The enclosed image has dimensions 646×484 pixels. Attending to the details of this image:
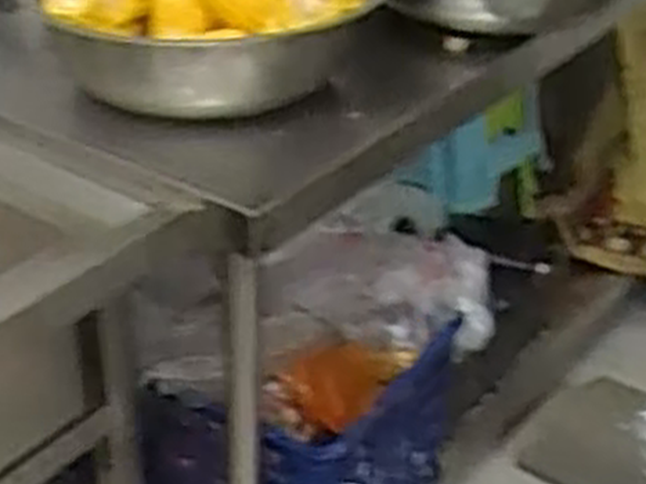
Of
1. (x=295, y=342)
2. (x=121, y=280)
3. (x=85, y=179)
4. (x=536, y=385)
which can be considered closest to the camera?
(x=121, y=280)

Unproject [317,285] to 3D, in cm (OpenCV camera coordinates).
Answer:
(-0.8, 5.3, 134.1)

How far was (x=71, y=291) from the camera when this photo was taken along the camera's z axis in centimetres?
89.4

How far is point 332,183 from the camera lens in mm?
1004

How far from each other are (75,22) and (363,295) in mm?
472

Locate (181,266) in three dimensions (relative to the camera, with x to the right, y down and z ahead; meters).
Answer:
(-0.178, 0.030, 1.363)

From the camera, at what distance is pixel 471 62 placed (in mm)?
1238

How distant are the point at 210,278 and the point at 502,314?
1.397 feet

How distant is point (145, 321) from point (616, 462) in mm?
771

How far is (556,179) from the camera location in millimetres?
1943

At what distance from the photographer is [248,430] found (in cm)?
119.9

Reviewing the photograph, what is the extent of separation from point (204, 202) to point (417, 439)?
0.55 m

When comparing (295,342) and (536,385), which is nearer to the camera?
(295,342)

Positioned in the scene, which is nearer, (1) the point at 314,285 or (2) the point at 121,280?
(2) the point at 121,280

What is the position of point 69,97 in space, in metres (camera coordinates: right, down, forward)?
(-0.287, -0.166, 1.214)

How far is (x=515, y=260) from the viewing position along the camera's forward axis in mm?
1602

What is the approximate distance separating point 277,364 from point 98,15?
0.48 m

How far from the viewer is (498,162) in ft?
6.04

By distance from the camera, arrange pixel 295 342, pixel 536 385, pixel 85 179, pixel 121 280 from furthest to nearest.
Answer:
pixel 536 385
pixel 295 342
pixel 85 179
pixel 121 280

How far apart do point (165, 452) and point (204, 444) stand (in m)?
0.05

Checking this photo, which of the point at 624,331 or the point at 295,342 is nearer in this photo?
the point at 295,342

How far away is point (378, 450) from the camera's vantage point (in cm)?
127.9

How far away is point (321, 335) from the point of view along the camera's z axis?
4.260ft
